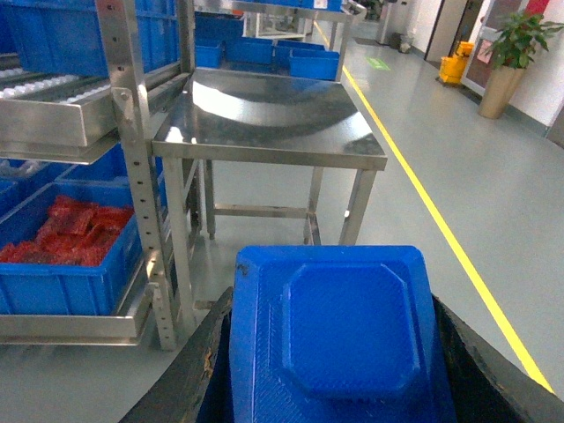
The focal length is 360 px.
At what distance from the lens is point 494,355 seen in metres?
0.07

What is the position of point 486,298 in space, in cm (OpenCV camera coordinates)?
(88.8, 36.0, 161.5)

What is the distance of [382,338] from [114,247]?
3.128 ft

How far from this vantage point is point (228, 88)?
3.790 ft

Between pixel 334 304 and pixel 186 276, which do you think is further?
pixel 186 276

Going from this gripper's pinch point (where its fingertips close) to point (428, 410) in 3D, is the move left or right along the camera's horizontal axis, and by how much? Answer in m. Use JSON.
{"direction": "right", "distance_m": 0.019}

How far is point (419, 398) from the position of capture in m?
0.07

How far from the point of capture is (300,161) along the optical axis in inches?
32.70

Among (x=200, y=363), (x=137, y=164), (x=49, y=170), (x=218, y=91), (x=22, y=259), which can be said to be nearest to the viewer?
(x=200, y=363)

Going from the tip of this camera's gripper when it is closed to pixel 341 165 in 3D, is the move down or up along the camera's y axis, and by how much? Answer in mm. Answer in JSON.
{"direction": "up", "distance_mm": 151}

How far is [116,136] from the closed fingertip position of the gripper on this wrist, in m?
0.75

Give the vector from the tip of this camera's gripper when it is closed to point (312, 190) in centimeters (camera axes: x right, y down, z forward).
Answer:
(9.0, -15.2, 151.4)

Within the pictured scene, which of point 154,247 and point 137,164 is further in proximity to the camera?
point 154,247

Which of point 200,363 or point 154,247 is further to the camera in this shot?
point 154,247

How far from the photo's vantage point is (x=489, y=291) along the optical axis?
65.09 inches

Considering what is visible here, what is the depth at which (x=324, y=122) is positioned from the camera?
3.269 feet

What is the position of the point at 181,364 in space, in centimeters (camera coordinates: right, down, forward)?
(-2.0, 2.6, 6.4)

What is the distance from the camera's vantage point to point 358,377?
70 mm

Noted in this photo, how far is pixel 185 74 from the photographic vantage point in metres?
1.23

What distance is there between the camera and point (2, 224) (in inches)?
37.61

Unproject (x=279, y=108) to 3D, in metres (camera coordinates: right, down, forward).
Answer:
(-0.032, -0.327, 1.053)

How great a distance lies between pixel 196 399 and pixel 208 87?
47.12 inches

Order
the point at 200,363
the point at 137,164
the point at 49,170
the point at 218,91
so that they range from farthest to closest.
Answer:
1. the point at 49,170
2. the point at 218,91
3. the point at 137,164
4. the point at 200,363

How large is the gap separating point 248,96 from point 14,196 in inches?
32.84

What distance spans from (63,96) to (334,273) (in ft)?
3.51

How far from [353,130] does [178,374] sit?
960 millimetres
